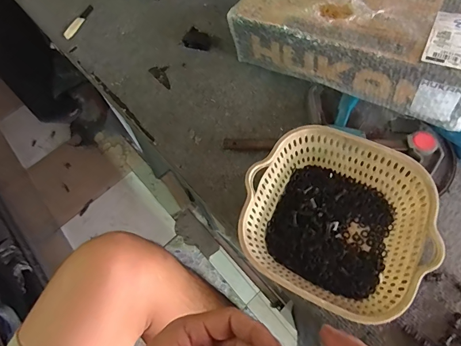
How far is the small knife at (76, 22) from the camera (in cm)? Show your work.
Edges: (91, 5), (65, 38)
Physical size across the view ≈ 9.3 cm
Size in pixels = sqrt((91 - 65)^2 + (38 - 5)^2) = 42 px
Focal length ≈ 350 px
Depth = focal length * physical size / size in pixels = 350 * 9.3 / 42 = 77.5 cm
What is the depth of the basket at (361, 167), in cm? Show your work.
Edges: (248, 169), (441, 265)
Physical size across the view ≈ 26.8 cm
Size in pixels = sqrt((441 - 248)^2 + (265 - 169)^2) = 216 px
Depth = focal length * physical size / size in pixels = 350 * 26.8 / 216 = 43.4 cm
